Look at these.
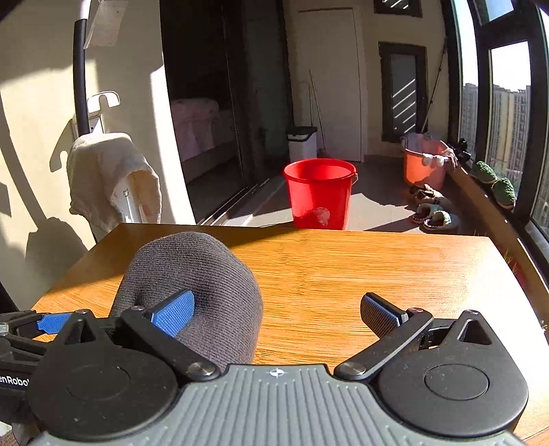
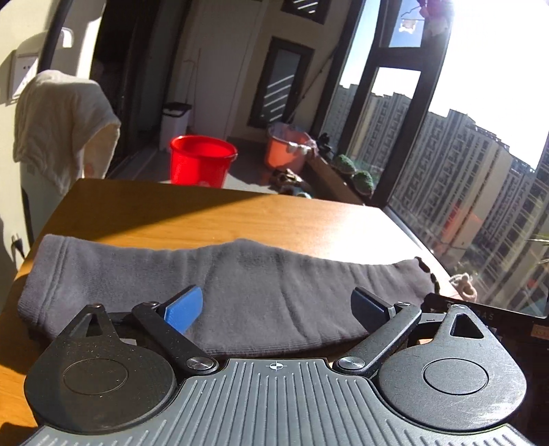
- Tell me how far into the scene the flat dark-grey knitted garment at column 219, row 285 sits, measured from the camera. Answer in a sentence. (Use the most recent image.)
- Looking through the camera, the flat dark-grey knitted garment at column 219, row 285 is about 0.225 meters away.
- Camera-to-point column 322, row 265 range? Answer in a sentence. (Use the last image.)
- Seen from the camera, point column 322, row 265 lies at a depth of 0.285 meters.
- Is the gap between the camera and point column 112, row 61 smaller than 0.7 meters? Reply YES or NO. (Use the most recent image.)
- NO
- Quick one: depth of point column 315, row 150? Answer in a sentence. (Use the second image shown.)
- The range from the camera to point column 315, row 150 is 2.066 meters.
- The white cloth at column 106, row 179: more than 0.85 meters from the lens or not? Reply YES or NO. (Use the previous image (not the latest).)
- NO
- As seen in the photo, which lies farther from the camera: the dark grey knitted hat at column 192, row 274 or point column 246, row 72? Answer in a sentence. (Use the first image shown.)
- Of the dark grey knitted hat at column 192, row 274 and point column 246, row 72, the more remote from the camera is point column 246, row 72.
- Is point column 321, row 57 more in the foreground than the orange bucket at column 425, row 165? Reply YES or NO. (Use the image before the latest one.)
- NO
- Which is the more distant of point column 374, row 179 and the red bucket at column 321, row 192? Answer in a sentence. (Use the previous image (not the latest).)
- Checking point column 374, row 179 against the red bucket at column 321, row 192, the farther from the camera turns out to be point column 374, row 179.
